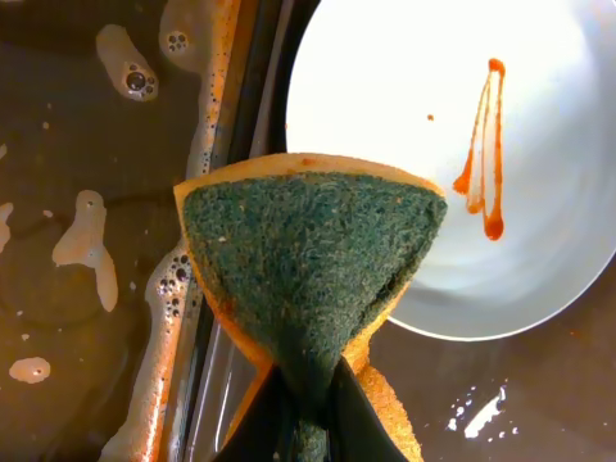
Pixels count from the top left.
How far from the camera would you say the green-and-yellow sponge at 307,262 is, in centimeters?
approx. 8.2 centimeters

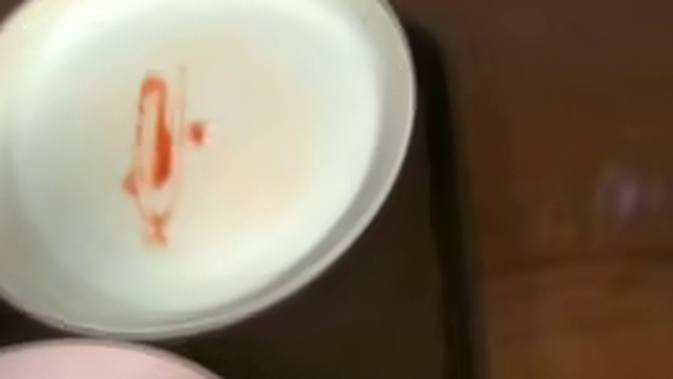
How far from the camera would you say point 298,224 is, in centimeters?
approx. 31.5 centimeters

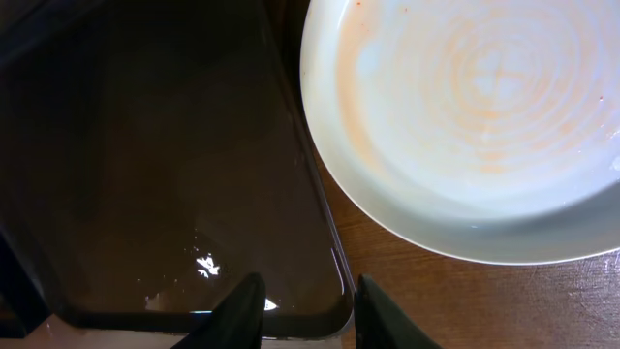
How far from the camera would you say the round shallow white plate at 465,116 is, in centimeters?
approx. 16.9 centimeters

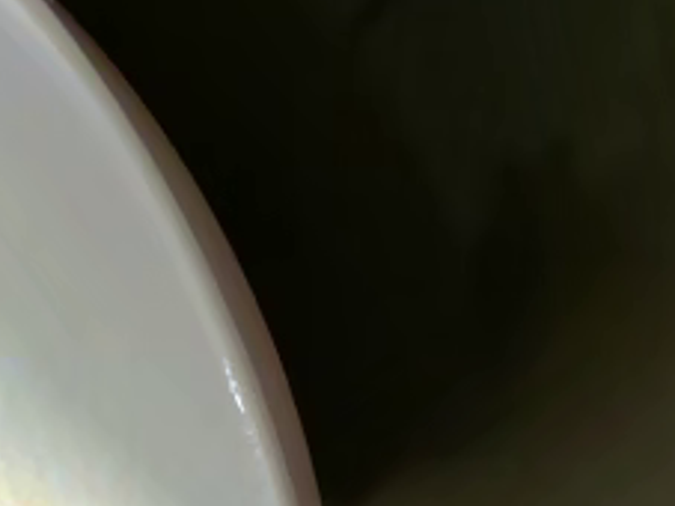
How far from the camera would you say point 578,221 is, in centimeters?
approx. 9.6 centimeters

